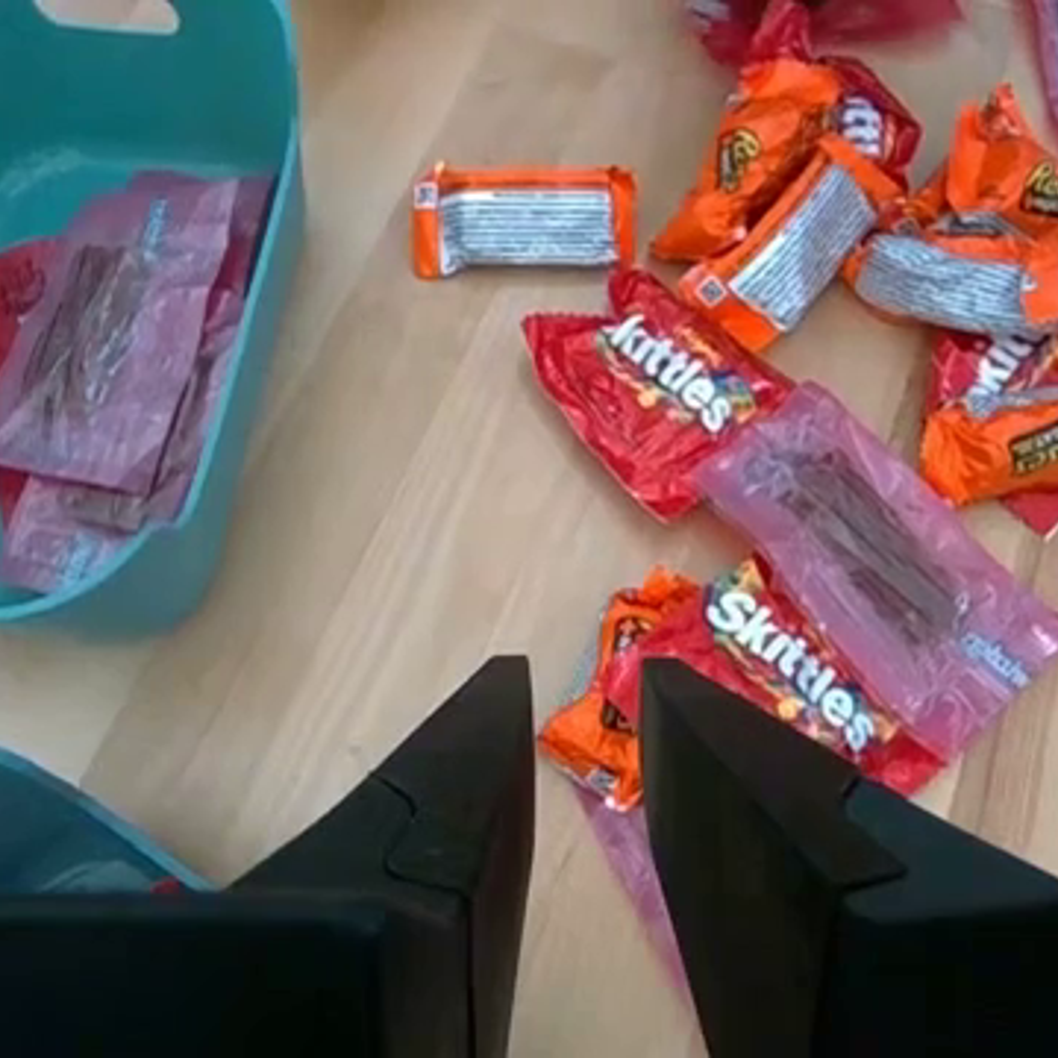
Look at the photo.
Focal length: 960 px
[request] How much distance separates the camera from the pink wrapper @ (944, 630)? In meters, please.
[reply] Roughly 0.28 meters.
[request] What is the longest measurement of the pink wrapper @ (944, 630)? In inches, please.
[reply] It's about 4 inches long.
